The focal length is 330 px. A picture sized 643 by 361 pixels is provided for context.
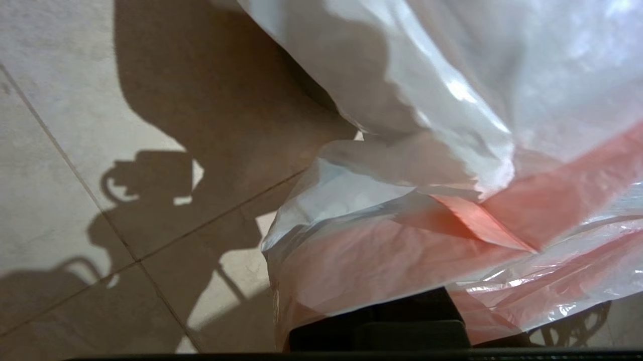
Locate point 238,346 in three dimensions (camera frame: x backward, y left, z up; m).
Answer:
(-0.402, 0.103, -0.202)

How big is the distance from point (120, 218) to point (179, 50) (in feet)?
0.611

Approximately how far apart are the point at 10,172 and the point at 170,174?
5.29 inches

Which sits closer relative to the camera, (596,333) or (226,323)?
(226,323)

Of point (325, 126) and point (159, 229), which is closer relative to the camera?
point (159, 229)

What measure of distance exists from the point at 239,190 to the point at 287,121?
0.324ft

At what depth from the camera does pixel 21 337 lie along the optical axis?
1.027ft

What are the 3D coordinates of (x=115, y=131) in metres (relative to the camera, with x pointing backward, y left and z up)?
(-0.325, 0.207, 0.053)

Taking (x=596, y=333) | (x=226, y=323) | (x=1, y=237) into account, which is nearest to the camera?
(x=1, y=237)

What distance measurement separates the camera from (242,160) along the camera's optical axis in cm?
37.1

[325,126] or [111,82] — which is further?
[325,126]

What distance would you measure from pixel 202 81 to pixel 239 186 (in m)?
0.121

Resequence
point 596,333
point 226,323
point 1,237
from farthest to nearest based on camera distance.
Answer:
point 596,333 → point 226,323 → point 1,237

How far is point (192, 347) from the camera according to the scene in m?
0.376

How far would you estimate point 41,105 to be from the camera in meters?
0.301

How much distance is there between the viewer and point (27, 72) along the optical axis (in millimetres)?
296

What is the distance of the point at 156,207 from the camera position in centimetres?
34.5

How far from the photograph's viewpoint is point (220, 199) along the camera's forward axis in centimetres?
36.7

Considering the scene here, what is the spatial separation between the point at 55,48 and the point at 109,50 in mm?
44

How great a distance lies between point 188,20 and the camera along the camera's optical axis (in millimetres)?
339

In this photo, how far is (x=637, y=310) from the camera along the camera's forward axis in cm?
64.3

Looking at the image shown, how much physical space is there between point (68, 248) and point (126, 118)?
141 millimetres

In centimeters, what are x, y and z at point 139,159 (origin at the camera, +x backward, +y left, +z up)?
(-33.5, 18.8, 2.6)
